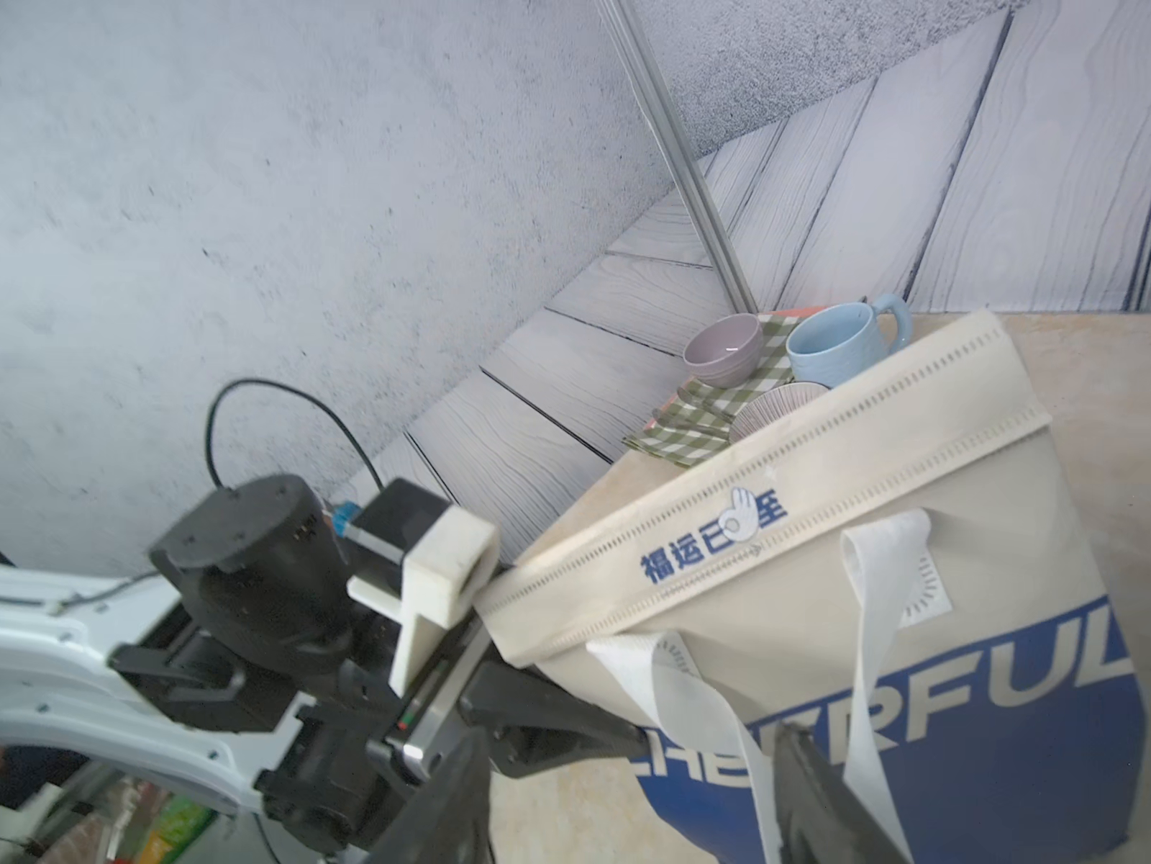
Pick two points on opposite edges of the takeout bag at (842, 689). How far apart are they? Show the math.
Real size ≈ 19.1 cm
Endpoints: (649, 798), (1090, 551)
Size in the image = √((1090 − 649)² + (798 − 551)²) = 505 px
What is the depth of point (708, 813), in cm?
20.8
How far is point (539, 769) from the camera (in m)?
0.223
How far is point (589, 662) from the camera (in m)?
0.189
